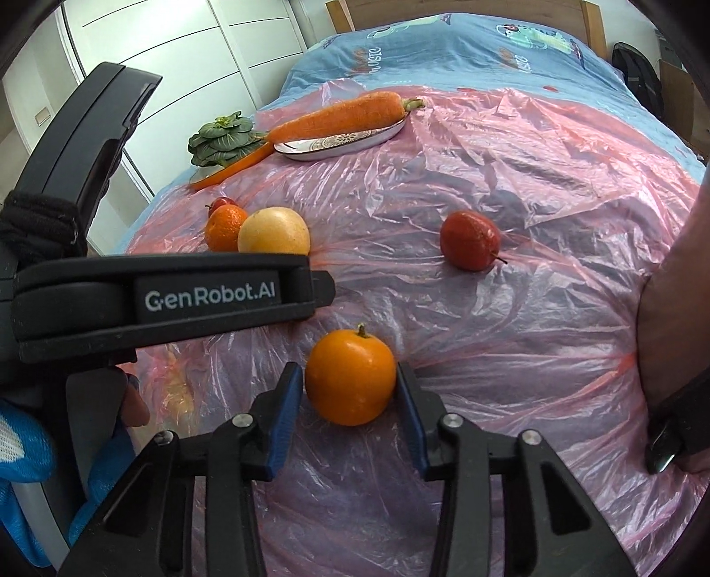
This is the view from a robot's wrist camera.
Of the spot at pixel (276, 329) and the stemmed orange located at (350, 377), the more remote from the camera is the spot at pixel (276, 329).
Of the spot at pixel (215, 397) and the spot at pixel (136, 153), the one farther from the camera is the spot at pixel (136, 153).
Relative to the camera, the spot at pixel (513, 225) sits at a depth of 0.134 m.
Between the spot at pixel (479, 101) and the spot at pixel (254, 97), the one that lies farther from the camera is the spot at pixel (254, 97).
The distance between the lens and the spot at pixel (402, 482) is 0.089 m.
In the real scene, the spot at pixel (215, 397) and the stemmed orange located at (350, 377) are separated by 0.090 m, point to point.
